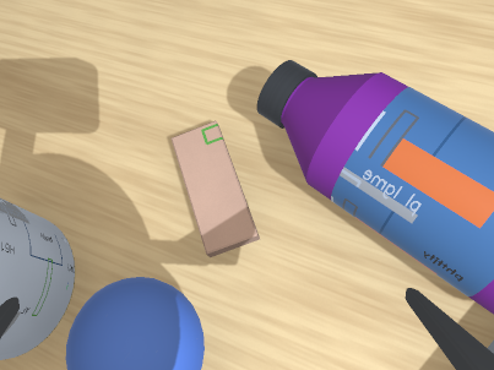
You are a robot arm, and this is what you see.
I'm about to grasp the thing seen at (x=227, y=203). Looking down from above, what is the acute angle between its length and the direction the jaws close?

74°.

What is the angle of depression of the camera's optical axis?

69°.

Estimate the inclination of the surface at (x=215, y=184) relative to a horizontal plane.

0°.

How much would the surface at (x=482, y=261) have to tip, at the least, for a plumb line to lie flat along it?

41°.

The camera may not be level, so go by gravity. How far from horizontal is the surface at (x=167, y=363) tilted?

48°.

